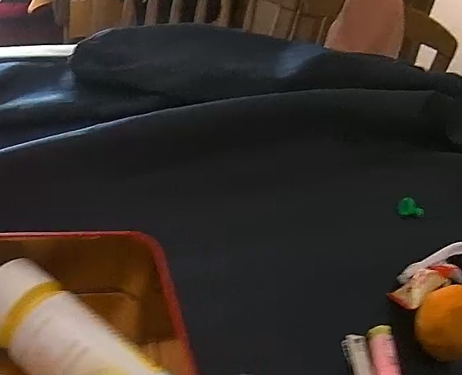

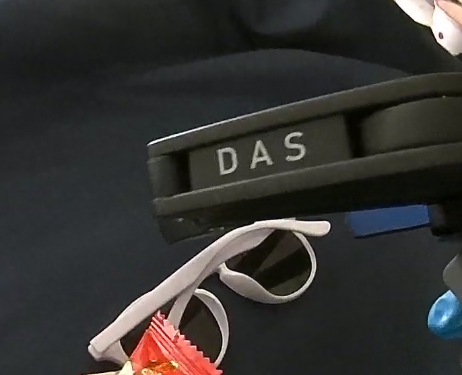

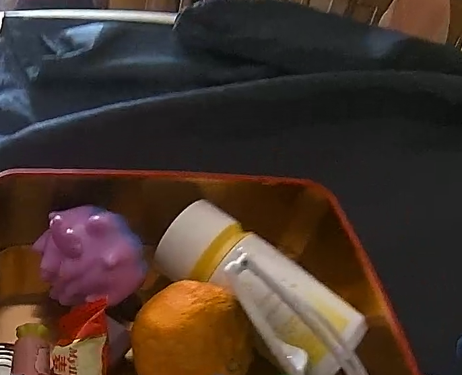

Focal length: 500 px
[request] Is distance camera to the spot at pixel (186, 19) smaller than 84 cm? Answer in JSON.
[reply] {"result": true}
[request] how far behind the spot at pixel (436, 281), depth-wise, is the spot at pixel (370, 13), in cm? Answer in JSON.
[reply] {"result_cm": 75.5}
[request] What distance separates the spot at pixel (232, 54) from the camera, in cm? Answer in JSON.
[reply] {"result_cm": 48.7}
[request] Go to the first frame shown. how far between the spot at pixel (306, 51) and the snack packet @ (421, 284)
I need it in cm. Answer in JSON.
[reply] {"result_cm": 30.4}
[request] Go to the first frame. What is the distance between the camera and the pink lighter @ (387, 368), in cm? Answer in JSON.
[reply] {"result_cm": 30.6}
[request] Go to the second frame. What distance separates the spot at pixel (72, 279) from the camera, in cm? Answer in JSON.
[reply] {"result_cm": 19.9}
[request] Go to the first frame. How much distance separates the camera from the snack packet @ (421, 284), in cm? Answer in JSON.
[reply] {"result_cm": 36.4}
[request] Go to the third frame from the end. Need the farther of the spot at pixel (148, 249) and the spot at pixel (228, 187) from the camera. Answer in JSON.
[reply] {"result": "spot at pixel (228, 187)"}
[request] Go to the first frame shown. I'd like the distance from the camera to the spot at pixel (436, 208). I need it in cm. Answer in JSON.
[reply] {"result_cm": 49.3}
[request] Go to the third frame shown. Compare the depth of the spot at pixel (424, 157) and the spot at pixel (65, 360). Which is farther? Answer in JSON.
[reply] {"result": "spot at pixel (424, 157)"}
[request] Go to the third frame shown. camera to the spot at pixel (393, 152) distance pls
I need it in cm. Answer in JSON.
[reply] {"result_cm": 45.5}
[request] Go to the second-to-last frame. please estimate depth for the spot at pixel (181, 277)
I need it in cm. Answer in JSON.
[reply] {"result_cm": 18.8}
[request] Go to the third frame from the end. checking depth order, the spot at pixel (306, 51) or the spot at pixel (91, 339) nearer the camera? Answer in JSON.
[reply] {"result": "spot at pixel (91, 339)"}
